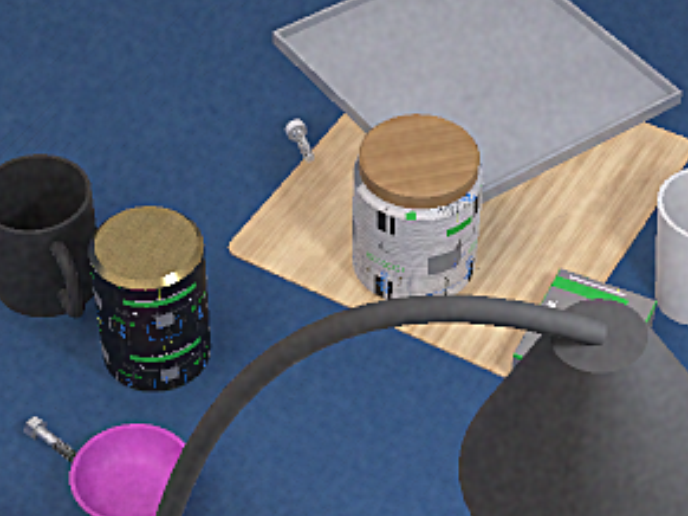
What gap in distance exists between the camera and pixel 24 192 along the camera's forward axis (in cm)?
126.3

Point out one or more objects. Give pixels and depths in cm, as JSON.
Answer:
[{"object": "mug", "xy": [39, 256], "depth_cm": 120.8}, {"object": "bowl", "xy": [124, 474], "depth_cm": 115.5}]

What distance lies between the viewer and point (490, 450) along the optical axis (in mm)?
784

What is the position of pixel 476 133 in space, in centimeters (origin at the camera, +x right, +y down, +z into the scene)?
(10.1, -9.5, 137.9)

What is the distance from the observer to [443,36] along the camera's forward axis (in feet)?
4.782

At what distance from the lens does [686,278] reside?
121.4 cm

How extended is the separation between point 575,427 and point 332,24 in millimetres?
777

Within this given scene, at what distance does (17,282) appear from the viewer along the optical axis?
123.0 centimetres

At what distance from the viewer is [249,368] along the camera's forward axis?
2.434 feet

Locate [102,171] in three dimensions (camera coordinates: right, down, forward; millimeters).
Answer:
(-182, -65, 1354)

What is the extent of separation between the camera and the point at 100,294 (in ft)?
3.783

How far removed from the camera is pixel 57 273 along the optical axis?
122.4 centimetres
